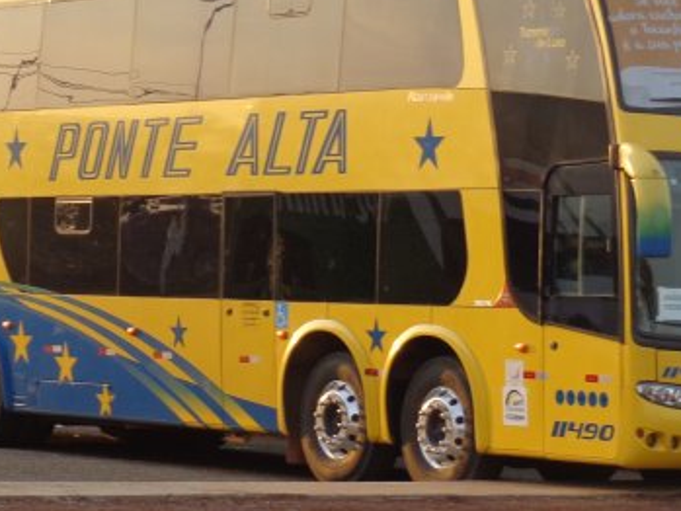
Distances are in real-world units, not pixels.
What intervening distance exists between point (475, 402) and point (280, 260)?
264 cm

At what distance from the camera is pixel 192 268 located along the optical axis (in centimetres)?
2265

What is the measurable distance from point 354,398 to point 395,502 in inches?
147

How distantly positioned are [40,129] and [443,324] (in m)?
5.92

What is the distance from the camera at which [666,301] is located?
18.5 metres

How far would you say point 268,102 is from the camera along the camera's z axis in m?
21.9

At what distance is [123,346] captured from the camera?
23.4 m

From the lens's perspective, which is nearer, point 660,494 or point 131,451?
point 660,494

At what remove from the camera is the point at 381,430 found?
20.5 m

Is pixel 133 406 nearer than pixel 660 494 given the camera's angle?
No

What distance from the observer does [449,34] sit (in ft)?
65.9

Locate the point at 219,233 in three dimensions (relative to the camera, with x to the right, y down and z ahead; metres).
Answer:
(-0.96, -0.18, 22.34)

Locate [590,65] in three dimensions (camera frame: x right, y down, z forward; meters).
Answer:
(1.68, -1.28, 18.81)

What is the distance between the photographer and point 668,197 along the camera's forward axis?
1801cm

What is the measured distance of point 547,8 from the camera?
1932cm

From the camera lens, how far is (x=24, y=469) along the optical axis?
73.1ft

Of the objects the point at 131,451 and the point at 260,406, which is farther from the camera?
the point at 131,451

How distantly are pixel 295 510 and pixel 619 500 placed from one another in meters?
2.52

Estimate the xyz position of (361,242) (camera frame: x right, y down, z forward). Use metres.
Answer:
(0.16, -0.09, 20.83)

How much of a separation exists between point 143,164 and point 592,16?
558cm

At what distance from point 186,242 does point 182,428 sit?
188 cm
